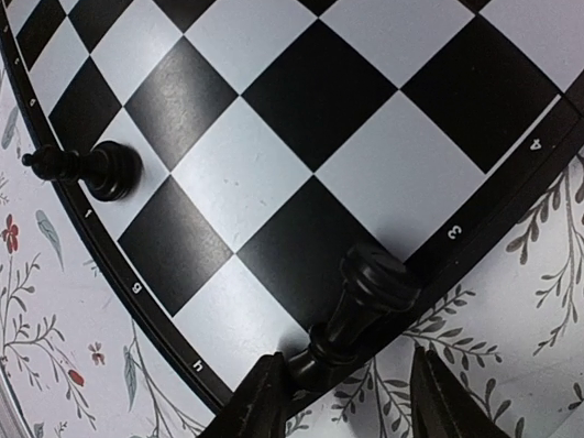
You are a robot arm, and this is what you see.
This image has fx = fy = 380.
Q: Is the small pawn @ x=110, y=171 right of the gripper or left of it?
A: Left.
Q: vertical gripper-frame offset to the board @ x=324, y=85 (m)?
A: 0.067 m up.
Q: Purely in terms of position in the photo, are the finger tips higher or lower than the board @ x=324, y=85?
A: Lower.
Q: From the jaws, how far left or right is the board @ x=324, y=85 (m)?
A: 0.006 m to the left.
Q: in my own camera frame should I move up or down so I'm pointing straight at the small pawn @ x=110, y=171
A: Up.
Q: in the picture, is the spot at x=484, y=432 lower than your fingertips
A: Yes.
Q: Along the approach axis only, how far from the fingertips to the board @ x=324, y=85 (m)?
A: 0.038 m.
